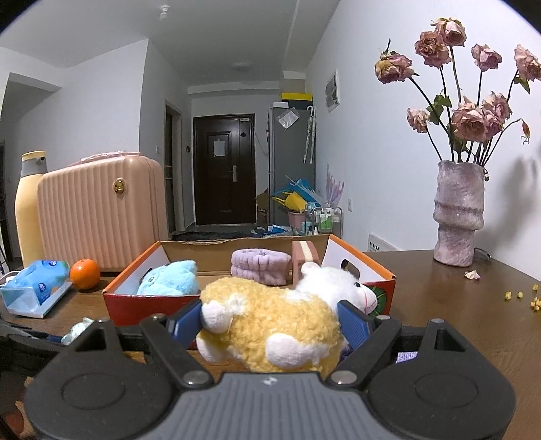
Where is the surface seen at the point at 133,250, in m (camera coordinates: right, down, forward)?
(-0.264, 0.012, 0.430)

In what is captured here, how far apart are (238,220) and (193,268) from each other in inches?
180.89

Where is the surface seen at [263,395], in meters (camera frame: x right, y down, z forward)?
(-0.002, 0.034, 0.050)

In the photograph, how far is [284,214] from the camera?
3.012 m

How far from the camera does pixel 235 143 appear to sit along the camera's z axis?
174.14 inches

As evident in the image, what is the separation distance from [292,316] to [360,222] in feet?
5.393

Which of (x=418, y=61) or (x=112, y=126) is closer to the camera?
(x=418, y=61)

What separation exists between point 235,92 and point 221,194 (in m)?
2.001

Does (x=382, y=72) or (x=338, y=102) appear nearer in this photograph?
(x=382, y=72)

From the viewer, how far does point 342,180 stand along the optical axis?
1.991 m

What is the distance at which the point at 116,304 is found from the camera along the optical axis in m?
0.225

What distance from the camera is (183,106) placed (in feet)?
12.181

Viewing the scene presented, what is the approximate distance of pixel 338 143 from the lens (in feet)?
6.641

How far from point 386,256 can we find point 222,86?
14.904ft

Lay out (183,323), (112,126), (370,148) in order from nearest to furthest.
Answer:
(183,323)
(370,148)
(112,126)

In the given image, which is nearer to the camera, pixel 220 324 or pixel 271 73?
pixel 220 324

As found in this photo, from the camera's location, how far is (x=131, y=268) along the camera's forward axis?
0.299 metres

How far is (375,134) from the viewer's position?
1298 mm

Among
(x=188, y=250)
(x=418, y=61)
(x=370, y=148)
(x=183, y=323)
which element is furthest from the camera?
(x=370, y=148)

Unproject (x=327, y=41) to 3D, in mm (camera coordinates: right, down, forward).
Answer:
(565, -2051, 1881)

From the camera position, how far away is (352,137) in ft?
5.519

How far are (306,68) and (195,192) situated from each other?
9.814ft

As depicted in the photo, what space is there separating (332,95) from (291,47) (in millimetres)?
1177
